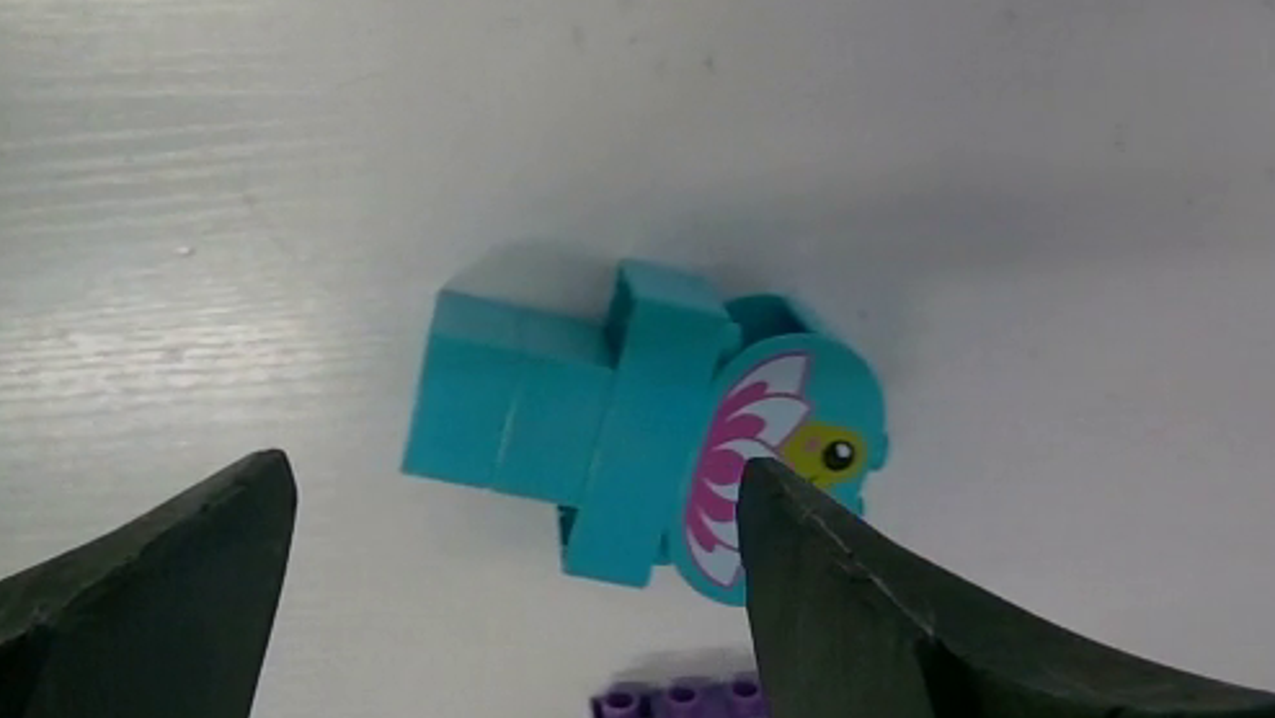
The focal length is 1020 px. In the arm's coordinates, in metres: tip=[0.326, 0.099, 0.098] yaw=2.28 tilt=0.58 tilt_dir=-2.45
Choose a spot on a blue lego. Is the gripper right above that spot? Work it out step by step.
Blue lego: pixel (625, 422)
Going straight down, the gripper lands at: (520, 364)
Offset right in the picture ≈ 0.021 m
Offset up in the picture ≈ -0.012 m
Picture right, in the arm's axes = (cos(yaw), sin(yaw)) = (cos(2.28), sin(2.28)) = (-0.651, 0.759)
Picture up, in the arm's axes = (-sin(yaw), cos(yaw)) = (-0.759, -0.651)
Move = offset right × picture right + offset up × picture up = 0.021 × (-0.651, 0.759) + (-0.012) × (-0.759, -0.651) = (-0.005, 0.024) m
New position = tip + move = (0.326, 0.099) + (-0.005, 0.024) = (0.321, 0.123) m
Length of the move = √((-0.005)² + 0.024²) = 0.025 m
Lined up (within 0.02 m)? 0.025 ≥ 0.02, so no
